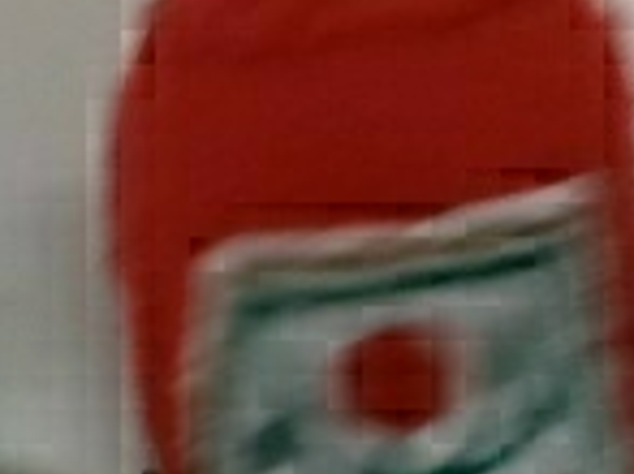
* **the ketchup @ [394, 389] camera range:** 14.8 cm
* **lens-to-spot at [368, 316] distance:** 14.8 cm
* **the spot at [364, 351] to the ketchup @ [394, 389] dist:** 0.6 cm
* **depth to the spot at [377, 303]:** 14.7 cm
* **depth at the spot at [446, 36]:** 14.9 cm
* **Distance (the spot at [295, 239], the spot at [442, 372]):** 2.2 cm
* **d(the spot at [368, 316], the spot at [605, 458]):** 3.2 cm
* **the spot at [364, 351] z distance from camera:** 14.8 cm
